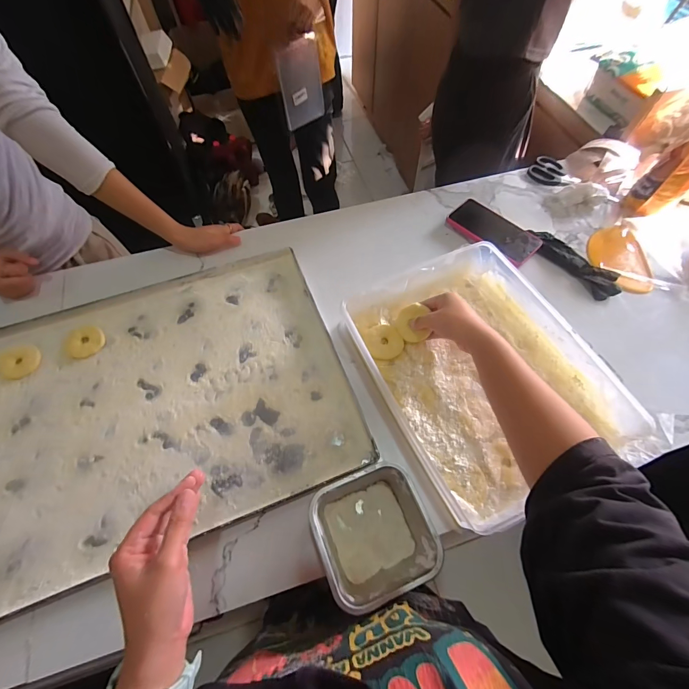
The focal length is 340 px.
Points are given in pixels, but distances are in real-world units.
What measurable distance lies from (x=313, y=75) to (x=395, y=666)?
50.43 inches

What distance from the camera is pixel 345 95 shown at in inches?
87.50

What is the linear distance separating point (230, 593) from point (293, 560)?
80 mm

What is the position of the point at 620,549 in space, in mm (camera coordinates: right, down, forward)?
(188, 140, 231)

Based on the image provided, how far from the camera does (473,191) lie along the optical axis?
28.22 inches

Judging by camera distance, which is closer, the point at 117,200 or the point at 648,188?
the point at 117,200

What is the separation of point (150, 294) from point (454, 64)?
0.796 meters

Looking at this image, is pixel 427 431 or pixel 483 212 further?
pixel 483 212

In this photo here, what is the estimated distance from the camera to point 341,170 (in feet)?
6.249

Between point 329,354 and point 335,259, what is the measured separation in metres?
0.199

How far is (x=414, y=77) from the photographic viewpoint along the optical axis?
1.629 m

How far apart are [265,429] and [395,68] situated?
6.461ft

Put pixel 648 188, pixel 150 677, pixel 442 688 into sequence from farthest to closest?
pixel 648 188 > pixel 150 677 > pixel 442 688

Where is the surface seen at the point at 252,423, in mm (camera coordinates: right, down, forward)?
(-134, 115, 496)

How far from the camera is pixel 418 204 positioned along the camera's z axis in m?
0.696

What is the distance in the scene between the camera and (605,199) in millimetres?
682

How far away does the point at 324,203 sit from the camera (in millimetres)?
1385

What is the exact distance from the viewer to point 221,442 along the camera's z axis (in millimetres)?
484

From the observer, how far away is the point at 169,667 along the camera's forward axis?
27.0 cm

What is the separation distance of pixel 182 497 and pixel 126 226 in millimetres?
745

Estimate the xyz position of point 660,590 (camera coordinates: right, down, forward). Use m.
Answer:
(0.184, 0.143, 0.198)

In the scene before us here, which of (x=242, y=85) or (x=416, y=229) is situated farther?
(x=242, y=85)

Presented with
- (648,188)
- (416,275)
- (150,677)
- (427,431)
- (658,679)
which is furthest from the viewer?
(648,188)
